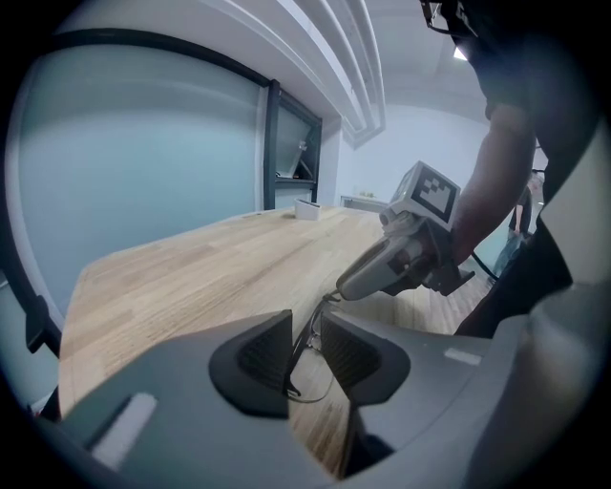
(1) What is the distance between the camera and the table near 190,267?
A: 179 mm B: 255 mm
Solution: B
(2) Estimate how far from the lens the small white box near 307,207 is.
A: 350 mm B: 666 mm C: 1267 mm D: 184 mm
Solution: B
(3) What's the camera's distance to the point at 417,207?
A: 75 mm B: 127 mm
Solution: B
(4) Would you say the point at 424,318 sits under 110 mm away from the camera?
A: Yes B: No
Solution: B
